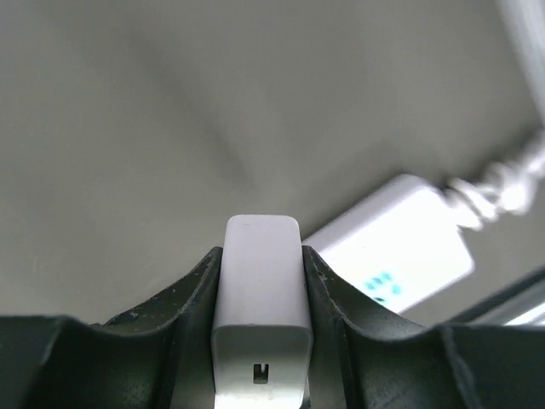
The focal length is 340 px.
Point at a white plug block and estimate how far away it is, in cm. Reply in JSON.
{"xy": [396, 246], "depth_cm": 21.8}
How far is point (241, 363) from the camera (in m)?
0.098
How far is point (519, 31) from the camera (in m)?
0.202
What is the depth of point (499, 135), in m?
0.226
